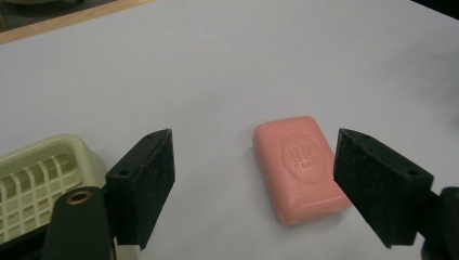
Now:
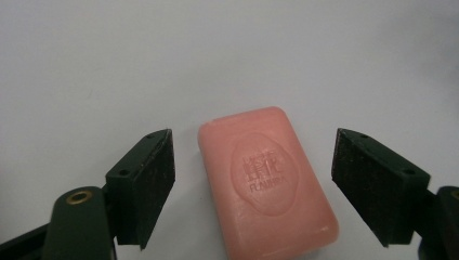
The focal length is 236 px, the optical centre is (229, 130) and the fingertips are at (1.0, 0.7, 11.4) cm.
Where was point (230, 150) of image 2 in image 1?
[279, 142]
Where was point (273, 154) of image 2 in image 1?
[309, 146]
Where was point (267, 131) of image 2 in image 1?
[304, 131]
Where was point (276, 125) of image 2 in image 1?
[310, 127]
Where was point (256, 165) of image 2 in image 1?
[298, 152]
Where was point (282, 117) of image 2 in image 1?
[313, 123]
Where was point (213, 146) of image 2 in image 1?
[267, 140]
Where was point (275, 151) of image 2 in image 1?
[310, 144]
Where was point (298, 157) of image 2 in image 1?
[325, 149]
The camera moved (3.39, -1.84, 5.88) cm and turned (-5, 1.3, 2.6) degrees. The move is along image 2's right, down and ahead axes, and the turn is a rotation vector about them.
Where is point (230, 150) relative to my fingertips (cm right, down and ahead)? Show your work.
In image 1: (279, 142)
Lens distortion: small
Without the rotation = (279, 142) rotated by (5, -1.3, -2.6) degrees = (273, 119)
Parallax in x = 273 - 230 = 43 px
Pixels from centre = 273 - 229 = 44 px
Depth = (focal length * move right - pixels from centre * move ahead) / parallax = (236 * 3.39 - 44 * 5.88) / 43 = (800.04 - 258.72) / 43 = 541.32 / 43 = 12.6 cm
Right of the camera = (x - centre x) * depth / focal length = (230 - 229) * 12.6 / 236 = 0.1 cm
Down from the camera = (y - centre y) * depth / focal length = (150 - 130) * 12.6 / 236 = 1.1 cm
From the fingertips = (right, down, depth) - fingertips = (0.1, 1.1, 12.6) - (1.0, 0.7, 11.4) = (-0.9, 0.4, 1.2) cm
Between the fingers? maybe
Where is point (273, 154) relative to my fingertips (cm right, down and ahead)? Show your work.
In image 1: (309, 146)
Lens distortion: small
Without the rotation = (309, 146) rotated by (5, -1.3, -2.6) degrees = (303, 122)
Parallax in y = 122 - 154 = -32 px
Pixels from centre = 122 - 130 = -8 px
Depth = (focal length * move down - pixels from centre * move ahead) / parallax = (236 * (-1.84) - (-8) * 5.88) / (-32) = (-434.24 - (-47.04)) / (-32) = -387.2 / (-32) = 12.1 cm
Right of the camera = (x - centre x) * depth / focal length = (273 - 229) * 12.1 / 236 = 2.3 cm
Down from the camera = (y - centre y) * depth / focal length = (154 - 130) * 12.1 / 236 = 1.2 cm
From the fingertips = (right, down, depth) - fingertips = (2.3, 1.2, 12.1) - (1.0, 0.7, 11.4) = (1.3, 0.5, 0.7) cm
Between the fingers? maybe
